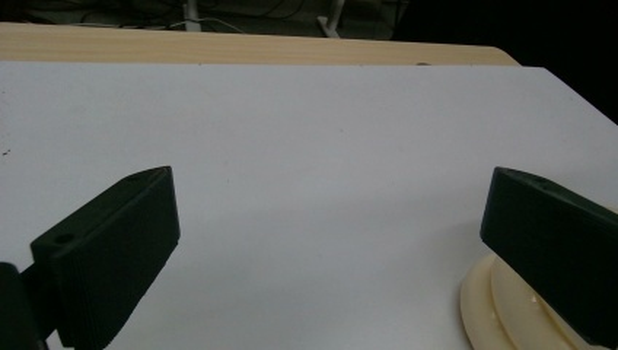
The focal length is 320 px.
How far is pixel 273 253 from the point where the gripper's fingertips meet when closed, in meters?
0.125

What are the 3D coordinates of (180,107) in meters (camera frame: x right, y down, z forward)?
(-0.116, -0.061, 0.282)

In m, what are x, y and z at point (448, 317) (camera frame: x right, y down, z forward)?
(0.099, 0.101, 0.223)

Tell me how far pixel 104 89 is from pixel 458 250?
1.088 ft

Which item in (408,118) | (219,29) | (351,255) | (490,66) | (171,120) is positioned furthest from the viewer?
(219,29)

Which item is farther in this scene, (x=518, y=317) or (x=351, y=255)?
(x=351, y=255)

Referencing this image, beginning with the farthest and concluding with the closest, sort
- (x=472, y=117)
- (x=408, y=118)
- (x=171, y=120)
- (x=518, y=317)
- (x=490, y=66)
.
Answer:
(x=490, y=66) > (x=472, y=117) > (x=408, y=118) > (x=171, y=120) > (x=518, y=317)

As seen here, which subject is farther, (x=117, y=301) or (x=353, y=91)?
(x=353, y=91)

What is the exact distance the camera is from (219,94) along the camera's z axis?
306mm

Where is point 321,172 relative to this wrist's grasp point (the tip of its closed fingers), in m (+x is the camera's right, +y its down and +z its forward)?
(0.001, -0.004, 0.164)

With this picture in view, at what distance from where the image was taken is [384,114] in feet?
1.154

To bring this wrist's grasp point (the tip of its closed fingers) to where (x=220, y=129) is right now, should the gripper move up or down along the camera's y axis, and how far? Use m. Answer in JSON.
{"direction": "up", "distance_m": 0.043}

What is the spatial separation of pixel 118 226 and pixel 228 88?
270mm

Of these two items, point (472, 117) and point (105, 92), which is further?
point (472, 117)

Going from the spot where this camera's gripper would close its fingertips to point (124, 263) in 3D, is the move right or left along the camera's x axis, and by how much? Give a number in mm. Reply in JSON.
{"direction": "left", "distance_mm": 49}

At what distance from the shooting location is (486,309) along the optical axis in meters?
0.199

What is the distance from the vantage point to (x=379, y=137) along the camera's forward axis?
1.066ft

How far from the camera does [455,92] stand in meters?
0.423

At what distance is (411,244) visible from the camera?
0.253m

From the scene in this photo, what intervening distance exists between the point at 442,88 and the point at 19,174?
1.450 feet

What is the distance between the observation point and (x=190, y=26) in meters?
1.431

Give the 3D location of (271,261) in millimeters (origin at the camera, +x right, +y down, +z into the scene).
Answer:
(-25, 59, 215)

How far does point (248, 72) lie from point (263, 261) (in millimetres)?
213

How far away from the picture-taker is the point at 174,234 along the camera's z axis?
8.6 centimetres

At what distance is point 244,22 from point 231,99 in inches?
58.78

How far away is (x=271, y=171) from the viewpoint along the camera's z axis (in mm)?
263

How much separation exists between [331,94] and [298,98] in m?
0.043
